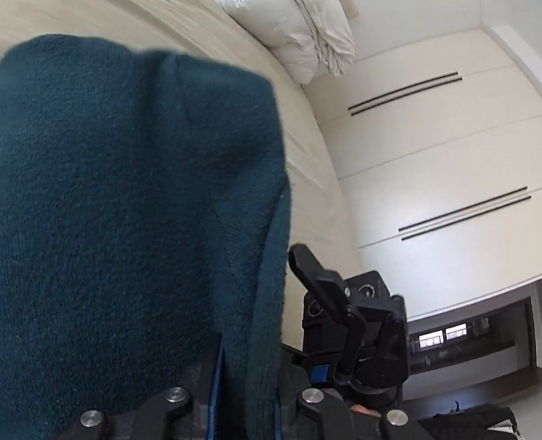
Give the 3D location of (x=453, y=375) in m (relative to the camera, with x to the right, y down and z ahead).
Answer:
(2.167, 1.624, 2.345)

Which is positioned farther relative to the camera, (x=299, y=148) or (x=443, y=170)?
(x=443, y=170)

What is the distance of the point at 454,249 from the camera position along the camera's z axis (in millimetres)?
1369

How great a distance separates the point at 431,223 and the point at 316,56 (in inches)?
42.99

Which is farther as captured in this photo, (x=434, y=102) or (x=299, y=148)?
(x=434, y=102)

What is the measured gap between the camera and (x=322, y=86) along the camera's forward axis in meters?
2.079

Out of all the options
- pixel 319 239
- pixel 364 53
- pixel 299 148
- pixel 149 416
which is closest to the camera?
pixel 149 416

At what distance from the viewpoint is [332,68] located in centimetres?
113.8

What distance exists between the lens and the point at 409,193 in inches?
61.84

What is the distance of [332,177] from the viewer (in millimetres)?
1023

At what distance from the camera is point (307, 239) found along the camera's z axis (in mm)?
530

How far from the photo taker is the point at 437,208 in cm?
146.7

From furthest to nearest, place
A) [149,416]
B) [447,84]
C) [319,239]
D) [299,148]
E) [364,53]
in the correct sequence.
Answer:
[364,53]
[447,84]
[299,148]
[319,239]
[149,416]

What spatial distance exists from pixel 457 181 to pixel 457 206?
157 mm

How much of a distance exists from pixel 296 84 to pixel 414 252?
1095mm

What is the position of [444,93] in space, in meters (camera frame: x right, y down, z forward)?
(1.243, -0.951, 1.592)

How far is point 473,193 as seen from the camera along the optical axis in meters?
1.379

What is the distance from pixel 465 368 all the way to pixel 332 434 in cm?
354.3

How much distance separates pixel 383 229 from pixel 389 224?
48 mm

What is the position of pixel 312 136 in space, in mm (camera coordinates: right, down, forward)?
(155, -307, 987)

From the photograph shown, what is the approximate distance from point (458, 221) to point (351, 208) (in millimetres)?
688

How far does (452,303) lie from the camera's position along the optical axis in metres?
1.299

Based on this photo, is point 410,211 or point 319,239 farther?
point 410,211
